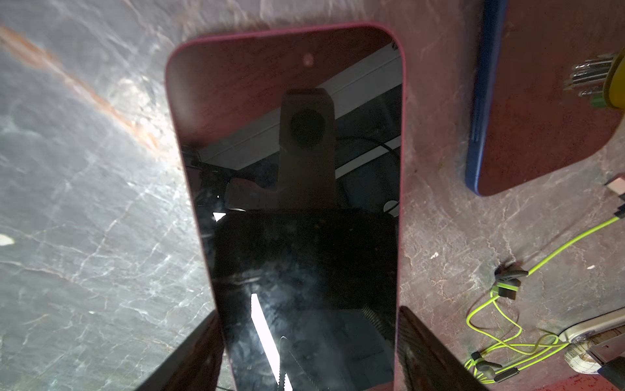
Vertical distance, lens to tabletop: 0.085 m
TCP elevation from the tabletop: 0.034 m
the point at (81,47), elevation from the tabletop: 0.000 m
